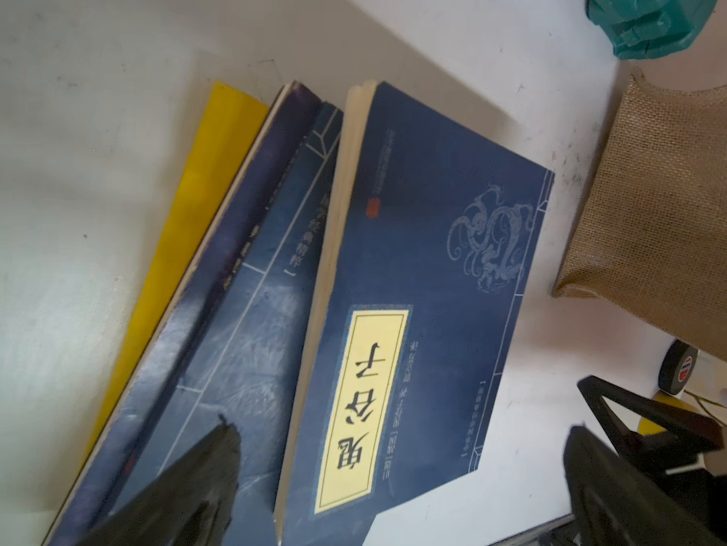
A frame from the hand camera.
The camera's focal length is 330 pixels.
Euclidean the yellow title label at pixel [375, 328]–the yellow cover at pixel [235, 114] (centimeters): 10.0
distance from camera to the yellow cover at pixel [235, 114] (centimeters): 13.1
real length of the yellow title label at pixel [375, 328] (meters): 0.093
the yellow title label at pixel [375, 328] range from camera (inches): 5.6
